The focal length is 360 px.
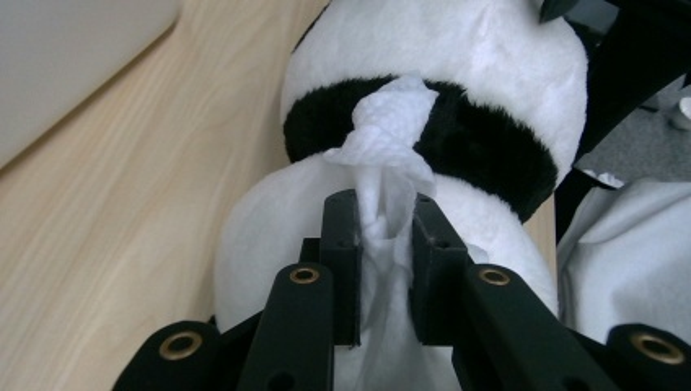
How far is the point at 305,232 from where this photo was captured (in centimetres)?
11.4

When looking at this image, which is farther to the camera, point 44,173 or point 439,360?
point 44,173

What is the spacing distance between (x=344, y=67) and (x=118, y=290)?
172 mm

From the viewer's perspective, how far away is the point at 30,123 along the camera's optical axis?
0.203 meters

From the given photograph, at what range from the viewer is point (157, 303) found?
0.196 meters

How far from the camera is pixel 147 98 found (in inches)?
9.63

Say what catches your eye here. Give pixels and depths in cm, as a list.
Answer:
- white wipe (391, 129): 10.4 cm

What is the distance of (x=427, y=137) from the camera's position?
0.389ft

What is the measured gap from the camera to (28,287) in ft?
0.625

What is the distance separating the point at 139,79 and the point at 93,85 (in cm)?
3.0

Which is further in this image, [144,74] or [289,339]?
[144,74]

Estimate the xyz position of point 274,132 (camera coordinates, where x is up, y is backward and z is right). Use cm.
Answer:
(4.4, -24.7, -4.9)

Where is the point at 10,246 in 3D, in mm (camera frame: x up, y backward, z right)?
(-29, -197, -188)

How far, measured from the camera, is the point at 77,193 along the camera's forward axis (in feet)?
0.700

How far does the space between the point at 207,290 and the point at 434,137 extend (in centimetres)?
15.5

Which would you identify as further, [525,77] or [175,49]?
[175,49]

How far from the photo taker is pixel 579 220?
36.6cm

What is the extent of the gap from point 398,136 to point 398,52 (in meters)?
0.053
